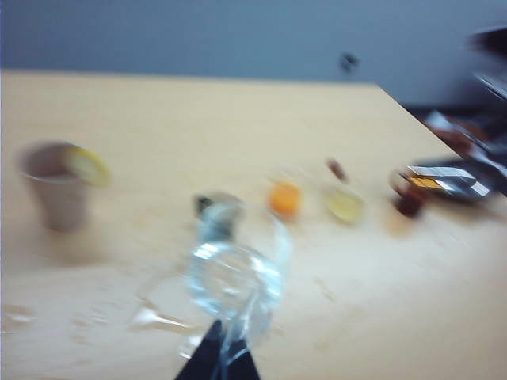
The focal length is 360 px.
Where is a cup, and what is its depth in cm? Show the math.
Position in the image: (59, 189)
Edge pixels: (43, 143), (68, 230)
Size in the image = sqrt((68 - 43)^2 + (230 - 143)^2) = 91 px
Actual size ≈ 11.0 cm
Distance = focal length * actual size / size in the image = 360 * 11.0 / 91 = 43.5 cm
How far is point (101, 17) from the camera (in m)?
1.560
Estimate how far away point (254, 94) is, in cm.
84.6
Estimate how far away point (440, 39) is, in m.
2.493
